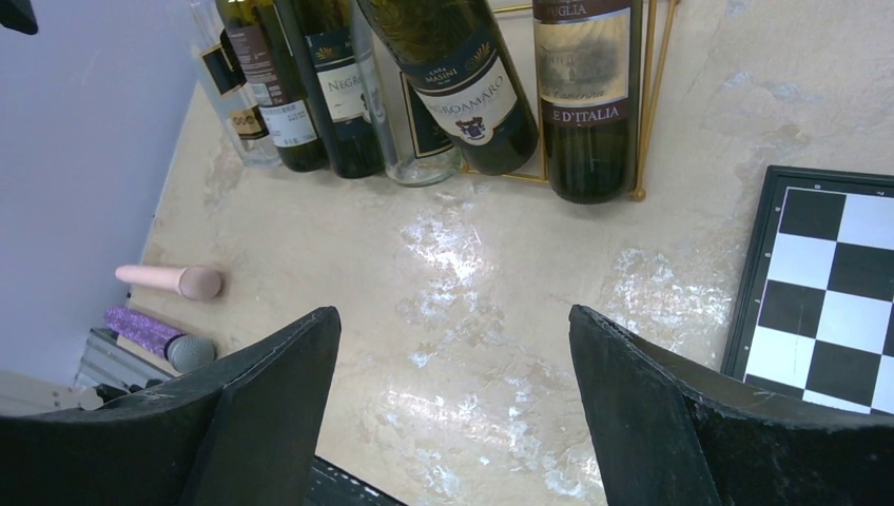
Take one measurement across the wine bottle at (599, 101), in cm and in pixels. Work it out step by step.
Real span ≈ 7.1 cm
Endpoints: (540, 101), (638, 101)
Span in the image = 638 − 540 = 98 px
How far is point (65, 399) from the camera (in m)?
0.472
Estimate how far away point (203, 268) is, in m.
0.620
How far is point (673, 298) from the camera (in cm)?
38.0
